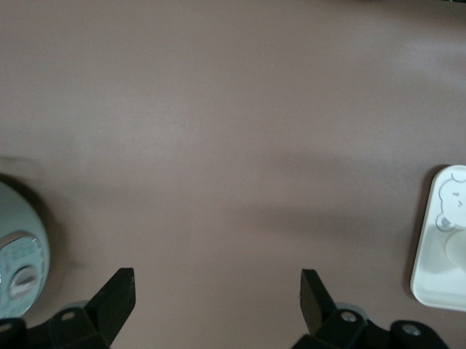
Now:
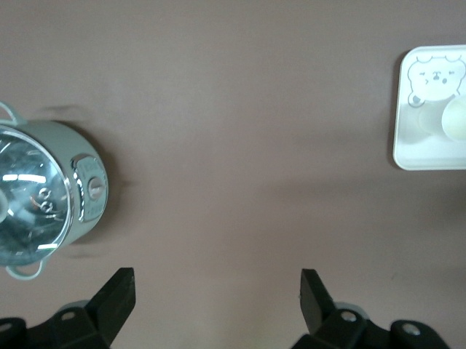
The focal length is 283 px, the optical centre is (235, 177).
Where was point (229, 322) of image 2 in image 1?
out of view
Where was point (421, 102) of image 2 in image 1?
[451, 226]
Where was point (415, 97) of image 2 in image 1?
[444, 220]
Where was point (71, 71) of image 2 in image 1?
[30, 117]
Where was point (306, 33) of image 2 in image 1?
[327, 124]
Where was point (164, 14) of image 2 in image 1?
[159, 70]
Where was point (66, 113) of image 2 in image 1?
[13, 165]
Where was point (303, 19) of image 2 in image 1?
[327, 107]
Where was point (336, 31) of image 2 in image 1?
[362, 128]
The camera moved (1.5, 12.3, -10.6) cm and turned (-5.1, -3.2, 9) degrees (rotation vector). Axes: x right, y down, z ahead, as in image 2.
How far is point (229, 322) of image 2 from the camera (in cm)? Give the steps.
Match in image 1: out of view, so can't triangulate
Estimated depth ≈ 63.4 cm
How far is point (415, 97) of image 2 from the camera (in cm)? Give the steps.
Match in image 1: (444, 220)
Lens distortion: small
Corrected for the turn = (444, 220) rotated by (5.1, 3.2, -9) degrees = (471, 160)
Parallax in y = 160 - 97 = 63 px
Pixels from centre = 160 - 177 = -17 px
Depth = (focal length * move down - pixels from centre * move ahead) / parallax = (283 * 12.3 - (-17) * (-10.6)) / 63 = (3480.9 - 180.2) / 63 = 3300.7 / 63 = 52.4 cm
